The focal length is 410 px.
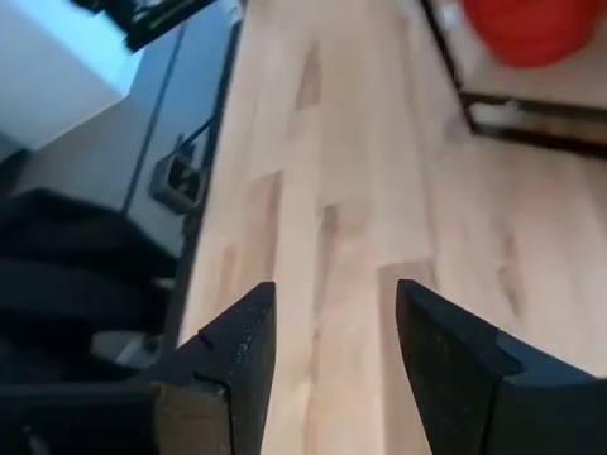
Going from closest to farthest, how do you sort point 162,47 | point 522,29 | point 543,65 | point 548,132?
1. point 522,29
2. point 543,65
3. point 548,132
4. point 162,47

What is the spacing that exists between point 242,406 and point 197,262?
1.100 feet

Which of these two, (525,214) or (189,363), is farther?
(525,214)

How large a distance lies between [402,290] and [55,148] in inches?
158.61

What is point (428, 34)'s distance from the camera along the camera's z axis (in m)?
0.372

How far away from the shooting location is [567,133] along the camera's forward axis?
259 mm

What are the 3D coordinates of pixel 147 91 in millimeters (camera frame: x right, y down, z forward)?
(-1146, -997, 2978)

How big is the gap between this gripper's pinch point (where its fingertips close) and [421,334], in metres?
0.028

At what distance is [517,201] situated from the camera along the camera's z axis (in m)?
0.257

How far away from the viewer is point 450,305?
0.292ft

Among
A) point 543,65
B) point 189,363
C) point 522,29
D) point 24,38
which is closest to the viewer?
point 189,363

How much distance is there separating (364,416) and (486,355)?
0.200 meters

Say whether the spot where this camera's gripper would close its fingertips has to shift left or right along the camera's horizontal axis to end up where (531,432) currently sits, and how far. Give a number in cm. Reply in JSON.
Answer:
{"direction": "right", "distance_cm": 2.0}

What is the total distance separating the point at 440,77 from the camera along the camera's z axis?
0.339 metres

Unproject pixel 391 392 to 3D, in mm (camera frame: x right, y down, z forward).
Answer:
(52, 98, 243)

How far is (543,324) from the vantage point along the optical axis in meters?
0.219

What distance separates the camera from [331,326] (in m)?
0.283

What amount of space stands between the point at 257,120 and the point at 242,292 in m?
0.202

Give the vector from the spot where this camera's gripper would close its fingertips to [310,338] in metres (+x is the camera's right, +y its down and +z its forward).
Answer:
(-0.005, 0.059, 0.178)

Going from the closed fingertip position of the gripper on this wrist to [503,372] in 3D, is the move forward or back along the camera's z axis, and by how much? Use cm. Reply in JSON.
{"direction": "back", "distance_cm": 4.8}

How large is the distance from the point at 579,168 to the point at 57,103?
12.188 ft

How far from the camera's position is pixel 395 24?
15.83 inches

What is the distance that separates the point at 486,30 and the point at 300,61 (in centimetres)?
26.3

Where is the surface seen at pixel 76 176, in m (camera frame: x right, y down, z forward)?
(-1.648, -0.372, 2.938)

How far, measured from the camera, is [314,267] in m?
0.316

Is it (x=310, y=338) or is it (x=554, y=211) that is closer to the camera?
(x=554, y=211)
